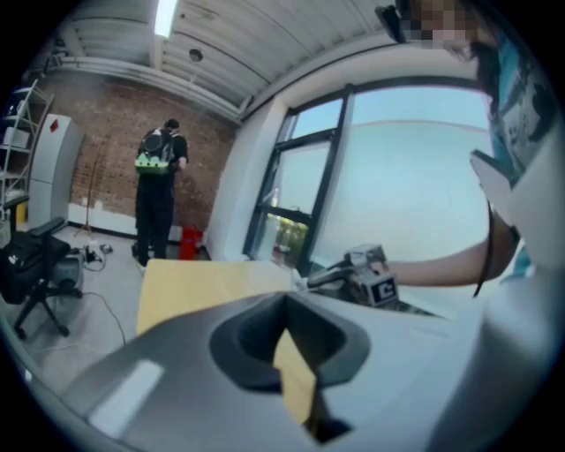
Which object, the table near (x=194, y=288) or pixel (x=175, y=198), has more distance to the camera?
[A] the table near (x=194, y=288)
[B] pixel (x=175, y=198)

[B]

closer to camera: pixel (x=345, y=111) or pixel (x=282, y=244)?
[A] pixel (x=282, y=244)
[B] pixel (x=345, y=111)

[B]

How far into the scene is pixel (x=270, y=192), counting from the camera?
[A] 2.90 m
[B] 0.97 m
[C] 1.67 m

[C]

Next, the distance between pixel (x=281, y=127) and the table near (x=194, y=288).
[A] 0.50 m
[B] 1.97 m
[C] 3.92 m
[D] 0.99 m

[B]

Need depth of pixel (x=187, y=191) from the camera.
[A] 1.07 m
[B] 1.93 m

[B]

